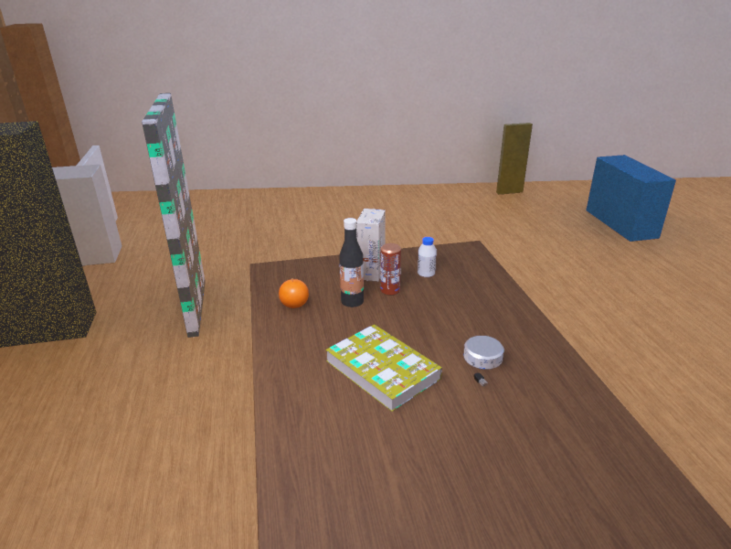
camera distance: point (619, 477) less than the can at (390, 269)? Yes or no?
yes
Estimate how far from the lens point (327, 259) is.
about 1.64 m
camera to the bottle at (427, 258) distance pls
about 1.51 m
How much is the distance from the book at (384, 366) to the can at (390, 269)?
about 0.34 m
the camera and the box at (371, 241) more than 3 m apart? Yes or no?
no
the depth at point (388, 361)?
about 1.16 m
